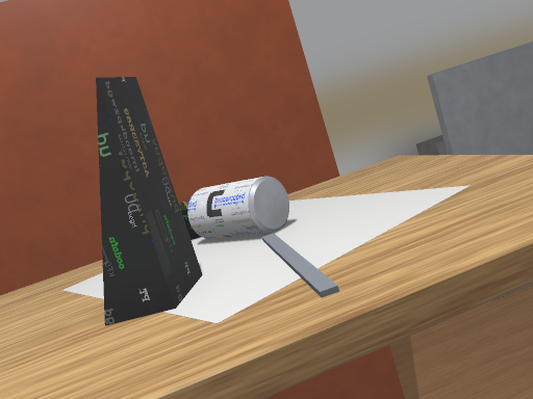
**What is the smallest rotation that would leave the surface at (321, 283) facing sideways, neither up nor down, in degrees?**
89

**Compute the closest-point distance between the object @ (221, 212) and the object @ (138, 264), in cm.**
9.7

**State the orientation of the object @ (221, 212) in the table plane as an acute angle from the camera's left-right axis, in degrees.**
44

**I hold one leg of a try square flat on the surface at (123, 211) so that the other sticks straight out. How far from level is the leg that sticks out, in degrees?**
0

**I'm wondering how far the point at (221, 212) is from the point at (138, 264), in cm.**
20.7

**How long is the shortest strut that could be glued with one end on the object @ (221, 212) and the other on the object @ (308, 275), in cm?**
1.2

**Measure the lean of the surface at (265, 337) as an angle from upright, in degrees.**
90

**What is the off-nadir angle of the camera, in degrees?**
81

